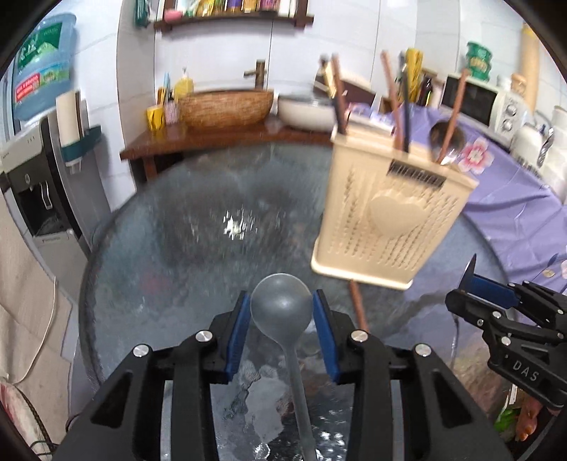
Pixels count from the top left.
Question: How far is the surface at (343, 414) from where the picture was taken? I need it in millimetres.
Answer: Estimated at 138 mm.

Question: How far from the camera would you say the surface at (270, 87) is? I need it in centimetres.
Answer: Maybe 93.7 cm.

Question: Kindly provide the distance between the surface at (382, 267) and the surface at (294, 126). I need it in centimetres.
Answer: Best guess: 70.3 cm.

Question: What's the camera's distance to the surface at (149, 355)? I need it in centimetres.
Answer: About 6.1 cm.

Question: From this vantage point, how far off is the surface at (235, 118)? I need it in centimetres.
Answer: About 66.6 cm.

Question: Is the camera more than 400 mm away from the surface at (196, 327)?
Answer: no

